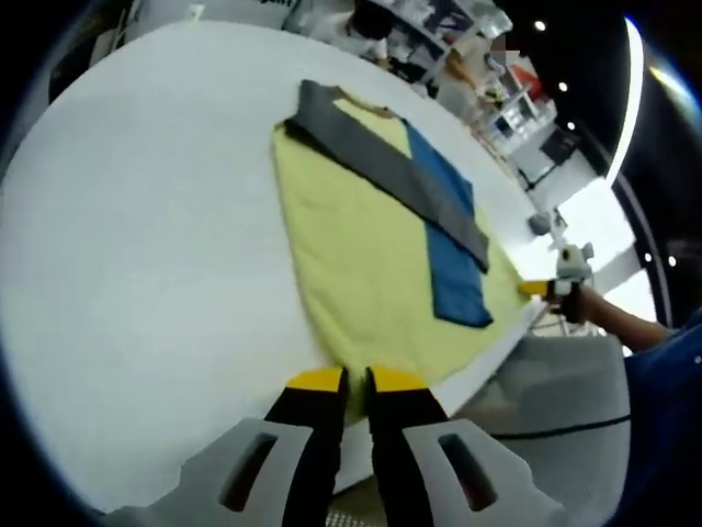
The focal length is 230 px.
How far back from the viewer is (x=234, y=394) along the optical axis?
0.08 meters
